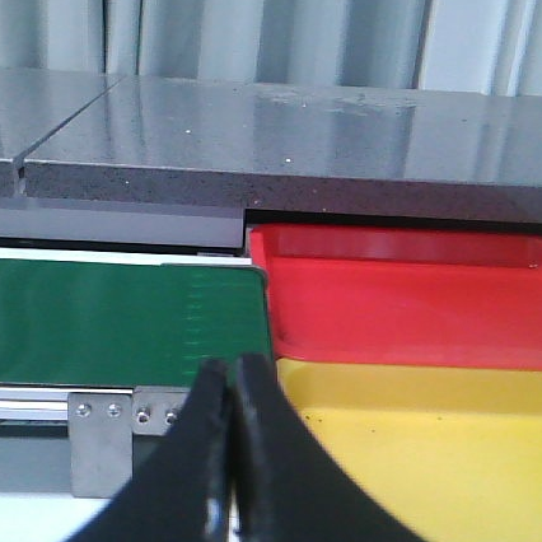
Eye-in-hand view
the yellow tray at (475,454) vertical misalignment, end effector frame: down 0.192 metres
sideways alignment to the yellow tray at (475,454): right 0.147 metres
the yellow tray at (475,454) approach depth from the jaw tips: 0.219 metres
